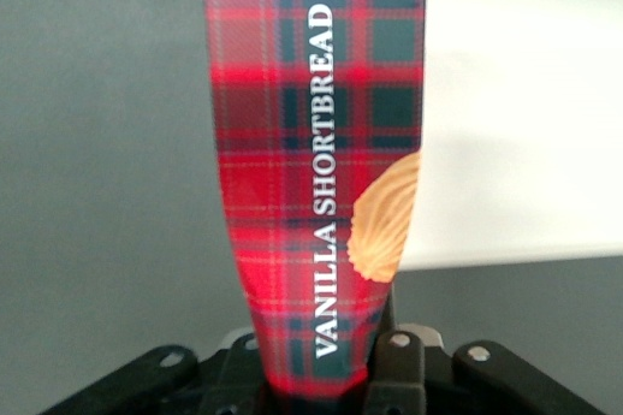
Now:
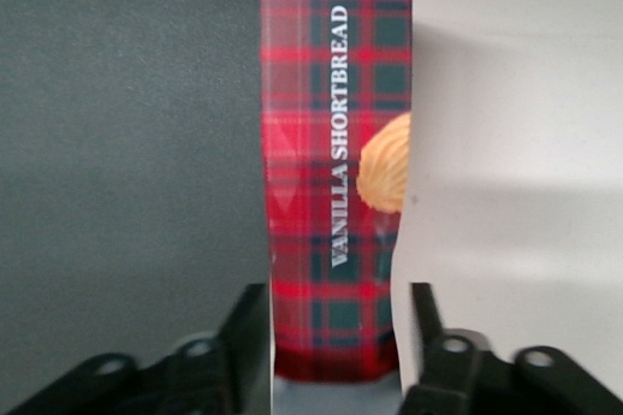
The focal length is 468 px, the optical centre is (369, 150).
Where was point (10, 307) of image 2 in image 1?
[135, 170]
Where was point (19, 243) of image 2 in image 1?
[138, 128]
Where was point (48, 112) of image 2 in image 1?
[152, 39]
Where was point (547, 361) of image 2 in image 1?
on the gripper
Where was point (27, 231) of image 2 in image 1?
[142, 120]
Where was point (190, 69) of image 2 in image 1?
hidden
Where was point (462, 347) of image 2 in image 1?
on the gripper
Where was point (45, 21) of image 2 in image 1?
out of view
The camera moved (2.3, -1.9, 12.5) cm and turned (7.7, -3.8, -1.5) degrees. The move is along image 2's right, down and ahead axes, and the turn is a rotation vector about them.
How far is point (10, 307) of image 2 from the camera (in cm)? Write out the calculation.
In image 1: (135, 170)
Lens distortion: small
Corrected for the turn = (135, 170) rotated by (-7.7, 3.8, 1.5) degrees = (168, 227)
Parallax in x = 168 - 10 = 158 px
Pixels from centre = 168 - 369 = -201 px
Depth = (focal length * move right - pixels from centre * move ahead) / parallax = (468 * 2.3 - (-201) * 12.5) / 158 = (1076.4 - (-2512.5)) / 158 = 3588.9 / 158 = 22.7 cm
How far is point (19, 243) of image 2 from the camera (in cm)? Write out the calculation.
In image 1: (138, 128)
Lens distortion: small
Corrected for the turn = (138, 128) rotated by (-7.7, 3.8, 1.5) degrees = (175, 185)
Parallax in x = 175 - 19 = 156 px
Pixels from centre = 175 - 369 = -194 px
Depth = (focal length * move right - pixels from centre * move ahead) / parallax = (468 * 2.3 - (-194) * 12.5) / 156 = (1076.4 - (-2425)) / 156 = 3501.4 / 156 = 22.4 cm
